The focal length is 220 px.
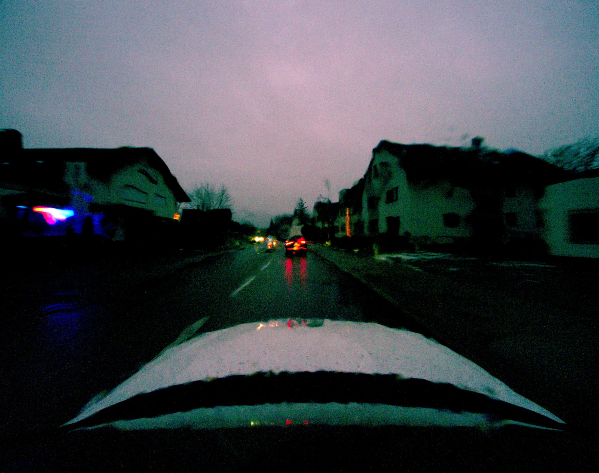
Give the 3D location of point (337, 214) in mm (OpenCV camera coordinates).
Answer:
(6428, -3872, 43011)

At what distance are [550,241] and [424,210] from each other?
8908 mm

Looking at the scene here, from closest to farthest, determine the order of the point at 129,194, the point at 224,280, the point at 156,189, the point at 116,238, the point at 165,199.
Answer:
the point at 224,280 < the point at 116,238 < the point at 129,194 < the point at 156,189 < the point at 165,199

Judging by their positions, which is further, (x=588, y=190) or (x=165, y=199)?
(x=165, y=199)

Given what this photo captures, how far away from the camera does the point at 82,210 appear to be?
43.1 ft

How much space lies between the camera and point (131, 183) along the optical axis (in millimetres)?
22130

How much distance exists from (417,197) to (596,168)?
10.3 metres

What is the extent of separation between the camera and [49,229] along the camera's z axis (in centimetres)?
1540

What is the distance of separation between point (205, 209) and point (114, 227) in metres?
18.5

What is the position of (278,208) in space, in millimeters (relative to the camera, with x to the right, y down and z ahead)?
(-2624, -2762, 23726)

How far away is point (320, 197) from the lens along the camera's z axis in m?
28.3

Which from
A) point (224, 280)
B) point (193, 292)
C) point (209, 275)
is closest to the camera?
point (193, 292)

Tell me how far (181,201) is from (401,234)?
29.5 meters

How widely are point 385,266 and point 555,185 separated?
30.3 ft

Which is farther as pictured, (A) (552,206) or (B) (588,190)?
(A) (552,206)

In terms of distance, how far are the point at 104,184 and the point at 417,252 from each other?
25694 millimetres

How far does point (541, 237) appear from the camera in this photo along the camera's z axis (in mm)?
11100

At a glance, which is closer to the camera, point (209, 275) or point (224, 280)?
point (224, 280)

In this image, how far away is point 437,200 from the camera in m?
19.6

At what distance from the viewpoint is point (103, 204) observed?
18.9 m

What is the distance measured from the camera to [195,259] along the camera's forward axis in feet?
51.6

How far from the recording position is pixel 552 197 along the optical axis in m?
10.8

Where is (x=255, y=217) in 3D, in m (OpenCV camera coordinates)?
(-5.06, -1.87, 23.46)
